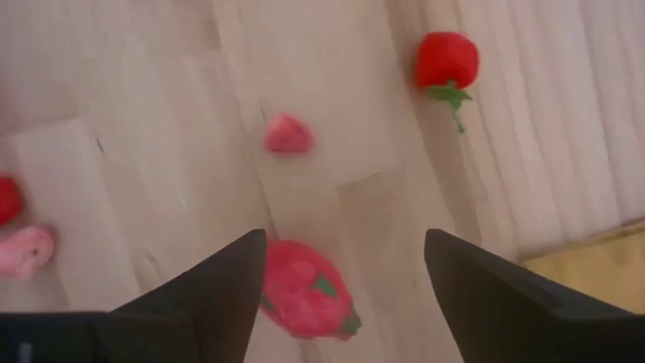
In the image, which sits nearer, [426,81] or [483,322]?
[483,322]

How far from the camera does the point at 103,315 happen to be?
0.036 meters

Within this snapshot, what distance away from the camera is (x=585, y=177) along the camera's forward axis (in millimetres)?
249

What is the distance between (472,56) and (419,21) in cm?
4.9

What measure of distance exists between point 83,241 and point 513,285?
23.0cm

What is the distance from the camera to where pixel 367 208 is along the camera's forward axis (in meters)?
0.226

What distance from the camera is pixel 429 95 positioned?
227mm

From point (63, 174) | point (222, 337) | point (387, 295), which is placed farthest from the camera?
point (387, 295)

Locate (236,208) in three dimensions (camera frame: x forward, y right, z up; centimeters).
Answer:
(21.3, -5.4, -1.6)

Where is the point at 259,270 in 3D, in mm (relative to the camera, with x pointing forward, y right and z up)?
(97, -18, -26)

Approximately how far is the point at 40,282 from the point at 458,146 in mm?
285

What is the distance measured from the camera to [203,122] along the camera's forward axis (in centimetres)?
20.6

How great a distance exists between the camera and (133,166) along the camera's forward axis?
0.662ft

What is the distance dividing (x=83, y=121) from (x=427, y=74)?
0.695 feet

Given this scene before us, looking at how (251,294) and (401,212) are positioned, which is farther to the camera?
(401,212)

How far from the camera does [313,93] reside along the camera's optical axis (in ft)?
0.705

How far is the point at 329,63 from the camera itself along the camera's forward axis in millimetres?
215

